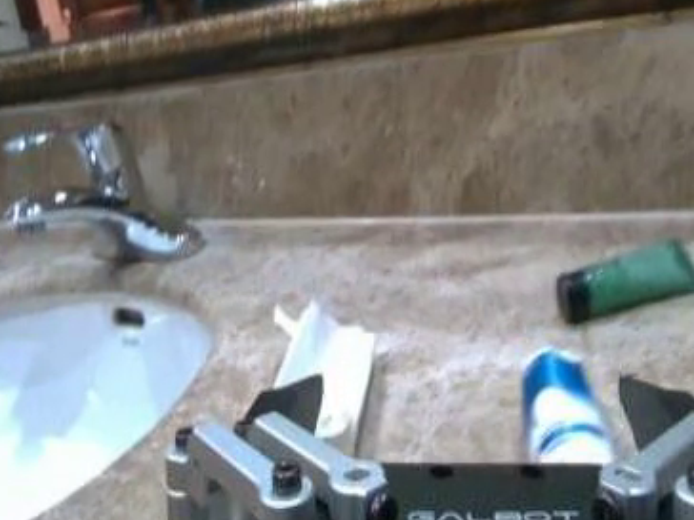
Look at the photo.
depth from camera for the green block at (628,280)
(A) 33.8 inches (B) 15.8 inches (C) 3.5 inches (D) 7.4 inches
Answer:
(B) 15.8 inches
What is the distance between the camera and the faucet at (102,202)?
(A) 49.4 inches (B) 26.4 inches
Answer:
(B) 26.4 inches
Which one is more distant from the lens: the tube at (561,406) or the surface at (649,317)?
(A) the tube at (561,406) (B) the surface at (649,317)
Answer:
(B) the surface at (649,317)
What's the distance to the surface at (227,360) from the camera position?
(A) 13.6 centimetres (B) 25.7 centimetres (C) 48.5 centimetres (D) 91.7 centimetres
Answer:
(C) 48.5 centimetres
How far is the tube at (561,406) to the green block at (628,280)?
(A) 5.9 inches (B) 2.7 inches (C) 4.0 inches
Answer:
(A) 5.9 inches
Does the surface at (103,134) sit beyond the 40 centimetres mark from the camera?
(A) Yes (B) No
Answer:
(A) Yes
